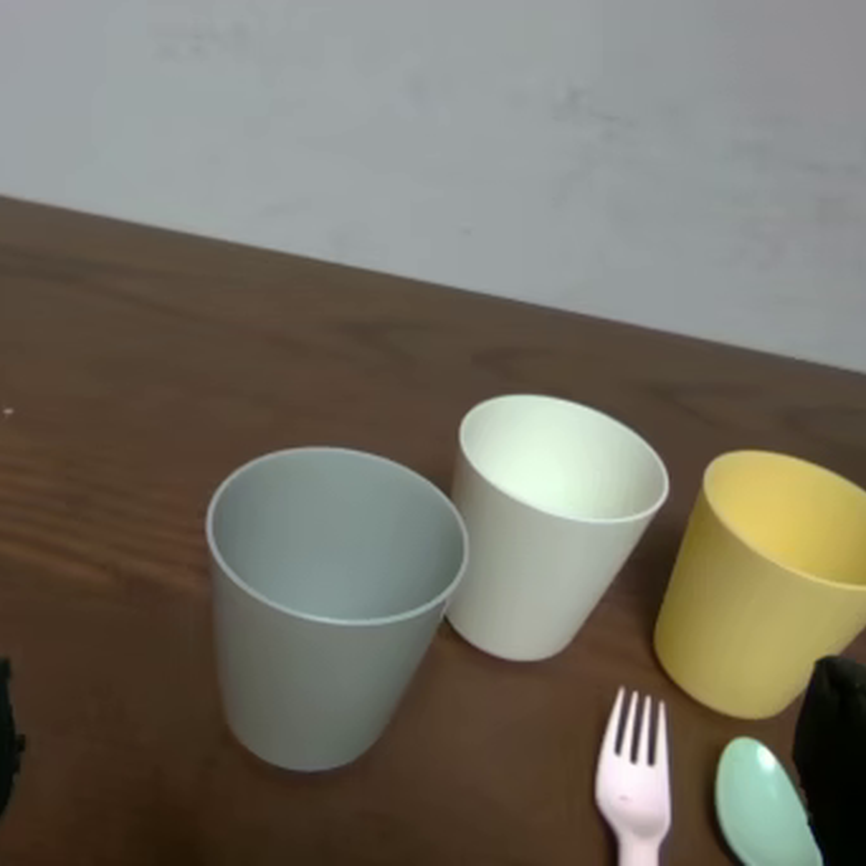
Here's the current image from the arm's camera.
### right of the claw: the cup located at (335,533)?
Nope.

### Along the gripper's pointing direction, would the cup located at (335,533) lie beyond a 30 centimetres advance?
Nope.

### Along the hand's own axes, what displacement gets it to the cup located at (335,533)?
2.1 centimetres left, 9.2 centimetres down and 16.9 centimetres forward.

